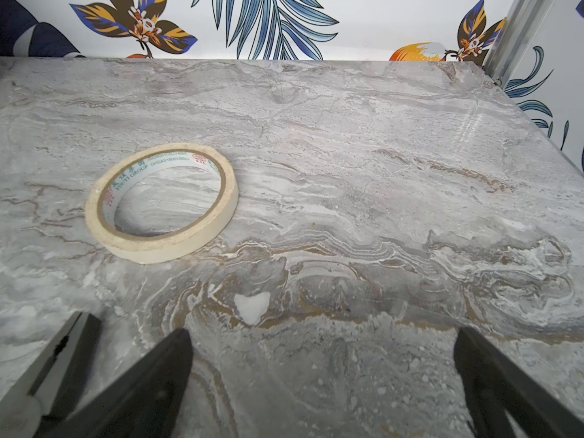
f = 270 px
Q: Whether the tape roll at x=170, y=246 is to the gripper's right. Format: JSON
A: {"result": false}
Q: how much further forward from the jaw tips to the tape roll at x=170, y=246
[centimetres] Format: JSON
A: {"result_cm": 7.5}
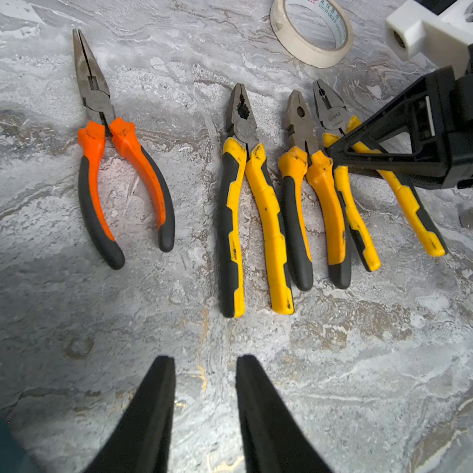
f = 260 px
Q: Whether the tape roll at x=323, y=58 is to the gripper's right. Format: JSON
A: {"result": true}
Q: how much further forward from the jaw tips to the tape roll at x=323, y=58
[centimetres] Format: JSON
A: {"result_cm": 25.5}
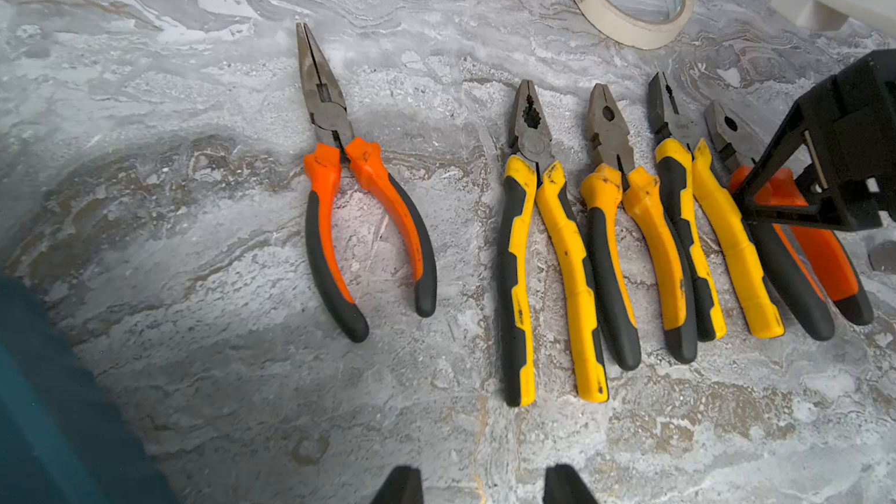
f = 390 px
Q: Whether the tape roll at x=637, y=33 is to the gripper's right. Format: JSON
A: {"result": true}
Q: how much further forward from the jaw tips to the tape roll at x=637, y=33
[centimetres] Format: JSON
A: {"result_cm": 26.3}
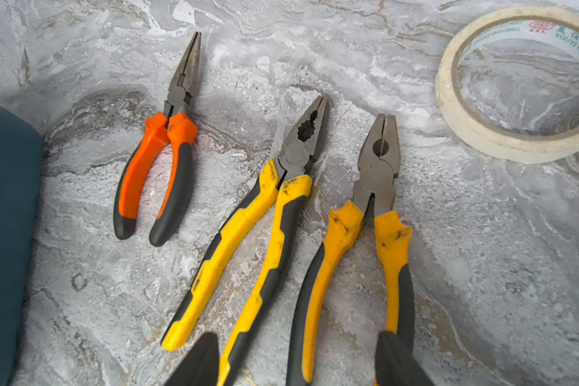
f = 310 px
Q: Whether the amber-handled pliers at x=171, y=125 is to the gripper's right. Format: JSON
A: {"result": false}
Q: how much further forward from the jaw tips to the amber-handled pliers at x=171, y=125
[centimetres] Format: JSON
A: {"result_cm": 15.6}
